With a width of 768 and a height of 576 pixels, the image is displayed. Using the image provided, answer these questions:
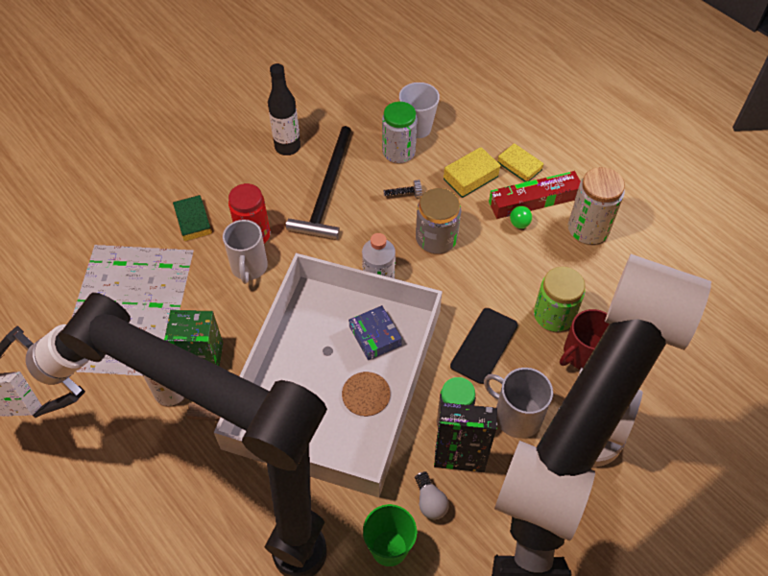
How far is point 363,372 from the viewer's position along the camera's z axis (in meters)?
1.59

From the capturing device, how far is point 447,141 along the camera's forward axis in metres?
1.92

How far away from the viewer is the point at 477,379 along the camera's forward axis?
1.58m

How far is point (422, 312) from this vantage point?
5.466 feet

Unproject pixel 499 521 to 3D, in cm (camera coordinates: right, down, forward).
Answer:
(19.9, 40.2, 143.9)

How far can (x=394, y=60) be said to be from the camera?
6.795 feet

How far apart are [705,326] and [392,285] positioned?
0.62 meters

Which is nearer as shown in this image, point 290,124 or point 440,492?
point 440,492

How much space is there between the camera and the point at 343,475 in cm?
142.4

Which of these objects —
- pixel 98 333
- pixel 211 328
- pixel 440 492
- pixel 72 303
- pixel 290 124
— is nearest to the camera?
pixel 98 333

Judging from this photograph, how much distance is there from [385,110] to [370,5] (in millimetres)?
526

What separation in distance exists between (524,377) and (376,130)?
73.5 centimetres

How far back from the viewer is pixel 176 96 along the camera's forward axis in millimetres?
2000

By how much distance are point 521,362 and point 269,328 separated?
488 millimetres

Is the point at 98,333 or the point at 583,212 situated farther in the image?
the point at 583,212

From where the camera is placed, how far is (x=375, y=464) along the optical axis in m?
1.49

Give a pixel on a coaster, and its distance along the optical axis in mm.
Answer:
[366,394], 1563 mm

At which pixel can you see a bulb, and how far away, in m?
[431, 497], 1.411 m

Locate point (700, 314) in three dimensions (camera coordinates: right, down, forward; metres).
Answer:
(0.402, 0.034, 1.063)
